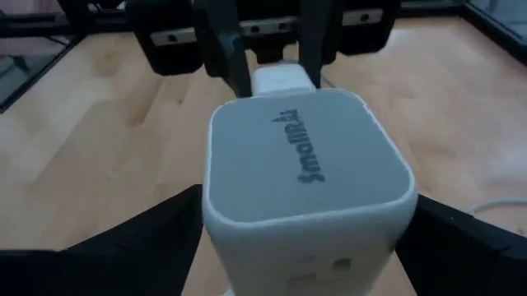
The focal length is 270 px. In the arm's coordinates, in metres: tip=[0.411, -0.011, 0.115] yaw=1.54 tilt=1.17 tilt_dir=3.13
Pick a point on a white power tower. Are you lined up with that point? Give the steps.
White power tower: pixel (304, 156)
Spot straight below the gripper: (290, 193)
Error right in the image: about 0.002 m
Error up in the image: about -0.011 m, ignoring height (the point only appears above the landing spot because of the viewpoint)
Image right, in the arm's axes = (cos(yaw), sin(yaw)) = (cos(1.54), sin(1.54)) = (0.031, 1.000)
Image up, in the arm's axes = (-sin(yaw), cos(yaw)) = (-1.000, 0.031)
Move = error right * image right + error up * image up = 0.002 * (0.031, 1.000) + (-0.011) * (-1.000, 0.031) = (0.011, 0.002) m
Goal = tip + move = (0.411, -0.011) + (0.011, 0.002) = (0.422, -0.009) m
Length of the move = sqrt(0.011^2 + 0.002^2) = 0.011 m
Lined up (within 0.02 m)? 0.011 < 0.02, so yes
